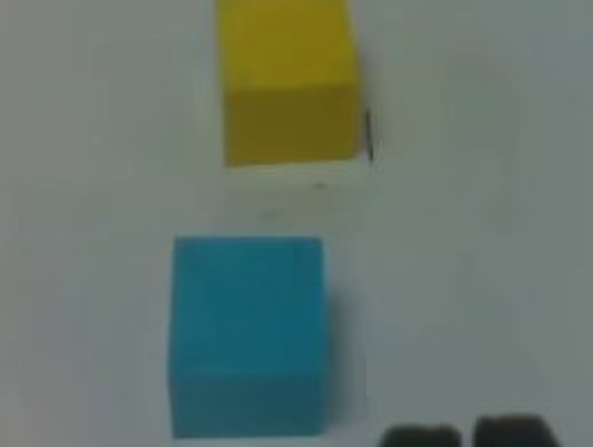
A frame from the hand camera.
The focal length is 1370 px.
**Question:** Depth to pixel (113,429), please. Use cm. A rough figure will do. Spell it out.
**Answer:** thirty-eight centimetres

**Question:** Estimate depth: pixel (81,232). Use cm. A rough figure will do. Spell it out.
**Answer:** forty-one centimetres

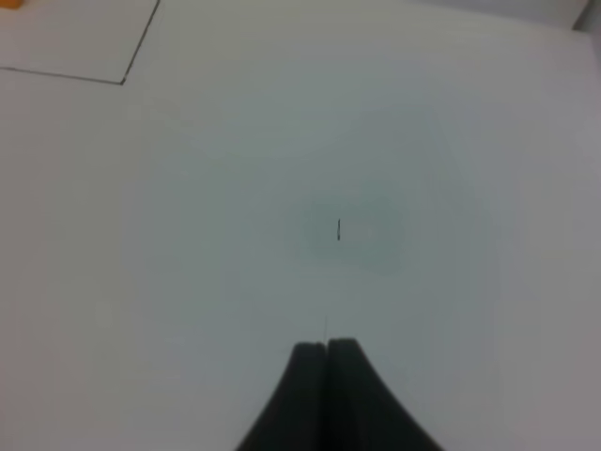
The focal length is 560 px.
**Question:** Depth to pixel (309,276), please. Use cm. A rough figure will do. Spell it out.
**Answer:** forty-one centimetres

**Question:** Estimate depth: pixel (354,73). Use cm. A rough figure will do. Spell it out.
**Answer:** fifty-seven centimetres

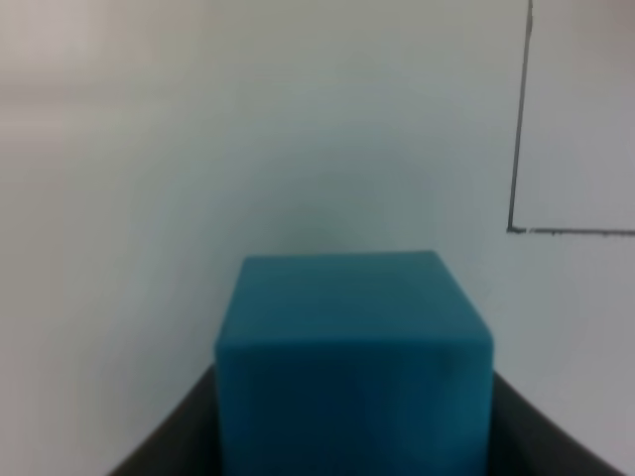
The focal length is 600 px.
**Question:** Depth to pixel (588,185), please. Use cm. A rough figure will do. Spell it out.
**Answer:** thirty centimetres

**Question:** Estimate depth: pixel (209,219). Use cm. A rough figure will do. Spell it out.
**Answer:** twenty-five centimetres

